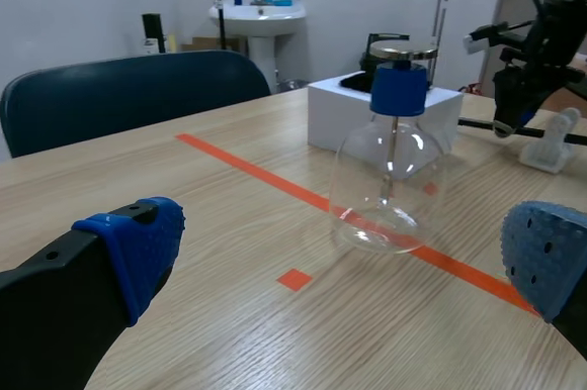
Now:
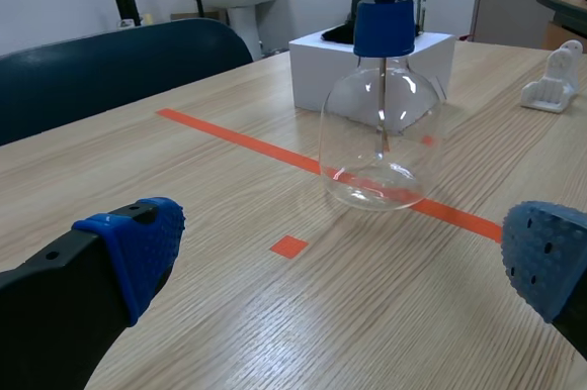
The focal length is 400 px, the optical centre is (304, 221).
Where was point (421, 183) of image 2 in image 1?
[421, 230]
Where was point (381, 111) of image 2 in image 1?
[389, 163]
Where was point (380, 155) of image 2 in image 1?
[385, 201]
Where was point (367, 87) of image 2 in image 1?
[380, 140]
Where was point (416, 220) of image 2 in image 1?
[414, 265]
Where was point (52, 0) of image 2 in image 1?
[83, 16]
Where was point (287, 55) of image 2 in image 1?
[304, 92]
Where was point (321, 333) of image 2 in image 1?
[319, 364]
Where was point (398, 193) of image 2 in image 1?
[399, 238]
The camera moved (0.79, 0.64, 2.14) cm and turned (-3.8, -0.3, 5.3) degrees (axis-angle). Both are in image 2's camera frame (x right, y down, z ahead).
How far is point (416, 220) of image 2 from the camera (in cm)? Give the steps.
Same point in image 1: (414, 265)
Lens distortion: small
Corrected for the turn = (414, 265) rotated by (3.8, 0.3, -5.3) degrees = (418, 228)
Disparity in y = 228 - 220 = 8 px, too small to triangulate
Depth ≈ 29.4 cm
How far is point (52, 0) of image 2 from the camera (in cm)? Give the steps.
Same point in image 1: (83, 16)
Lens distortion: small
Corrected for the turn = (83, 16) rotated by (3.8, 0.3, -5.3) degrees = (58, 4)
Disparity in x = 58 - 52 = 6 px, too small to triangulate
Depth ≈ 135.9 cm
